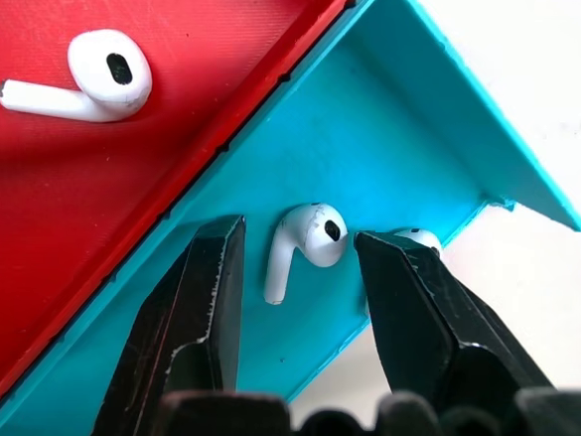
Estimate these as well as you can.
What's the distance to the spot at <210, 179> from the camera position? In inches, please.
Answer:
~2.6 in
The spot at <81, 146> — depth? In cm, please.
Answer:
~8.6 cm
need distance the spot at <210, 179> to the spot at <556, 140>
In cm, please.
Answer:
~10.6 cm
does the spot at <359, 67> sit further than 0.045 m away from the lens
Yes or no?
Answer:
yes
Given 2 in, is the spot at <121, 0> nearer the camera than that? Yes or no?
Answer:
no
